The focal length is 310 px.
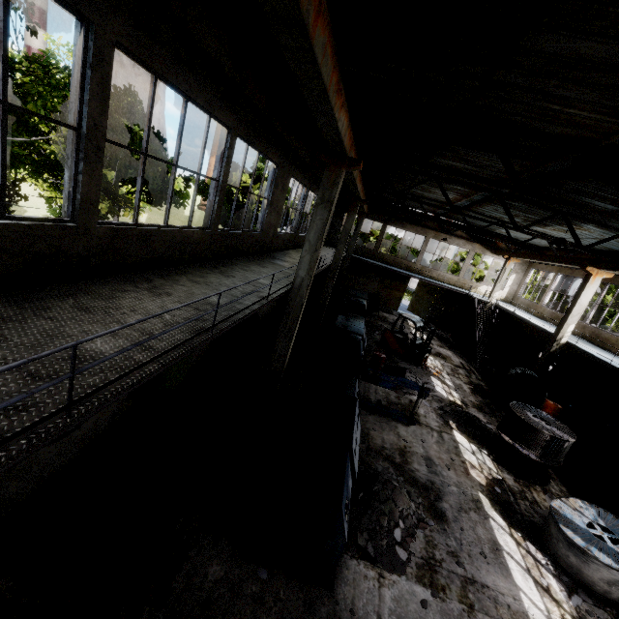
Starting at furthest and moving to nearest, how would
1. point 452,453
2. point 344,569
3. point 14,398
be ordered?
point 452,453
point 344,569
point 14,398

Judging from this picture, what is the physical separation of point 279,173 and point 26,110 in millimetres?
9221

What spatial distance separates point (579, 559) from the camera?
7191 millimetres

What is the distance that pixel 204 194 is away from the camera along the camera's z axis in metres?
26.7

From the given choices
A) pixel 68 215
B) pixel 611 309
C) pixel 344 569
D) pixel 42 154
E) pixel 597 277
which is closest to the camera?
pixel 68 215

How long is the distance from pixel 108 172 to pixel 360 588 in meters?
20.8

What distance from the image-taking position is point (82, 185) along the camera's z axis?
459 cm

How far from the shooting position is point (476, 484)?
31.4 feet

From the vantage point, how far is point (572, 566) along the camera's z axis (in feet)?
24.0

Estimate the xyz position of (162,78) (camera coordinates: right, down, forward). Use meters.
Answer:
(-2.57, -4.04, 5.42)

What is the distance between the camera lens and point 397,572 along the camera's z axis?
628 centimetres

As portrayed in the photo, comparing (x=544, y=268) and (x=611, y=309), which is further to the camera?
(x=611, y=309)

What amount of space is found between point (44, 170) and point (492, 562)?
22480 mm

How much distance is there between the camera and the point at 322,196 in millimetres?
8219

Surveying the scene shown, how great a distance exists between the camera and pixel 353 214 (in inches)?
658

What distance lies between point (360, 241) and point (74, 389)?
106 ft

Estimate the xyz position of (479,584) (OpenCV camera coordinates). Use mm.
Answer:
(3588, 5817, 6543)

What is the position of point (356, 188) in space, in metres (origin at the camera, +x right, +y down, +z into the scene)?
(1.97, -5.10, 13.00)

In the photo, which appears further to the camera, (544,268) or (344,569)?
(544,268)

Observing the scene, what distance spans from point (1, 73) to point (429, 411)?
14.7 metres

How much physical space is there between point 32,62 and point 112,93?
888 cm

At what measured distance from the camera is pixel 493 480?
10016 millimetres

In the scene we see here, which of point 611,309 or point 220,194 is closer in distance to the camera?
point 220,194
